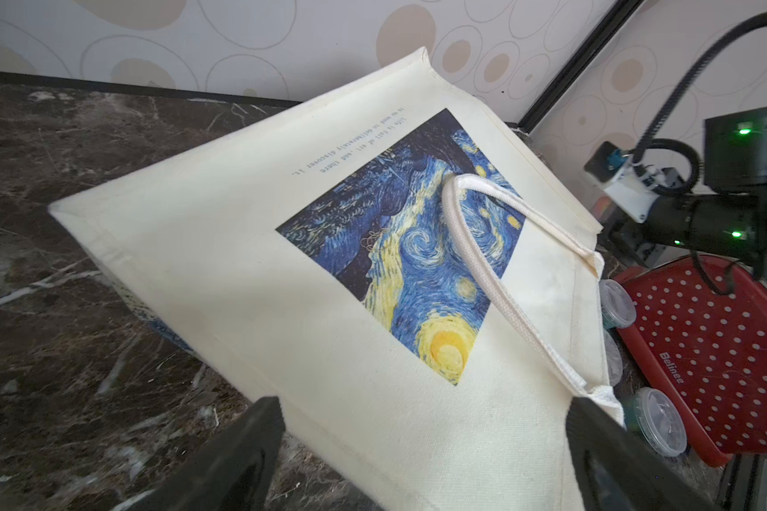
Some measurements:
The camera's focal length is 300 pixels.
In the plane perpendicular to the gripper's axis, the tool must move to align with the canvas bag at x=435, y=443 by zero inches to the right and three inches down.
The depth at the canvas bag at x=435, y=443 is six inches.
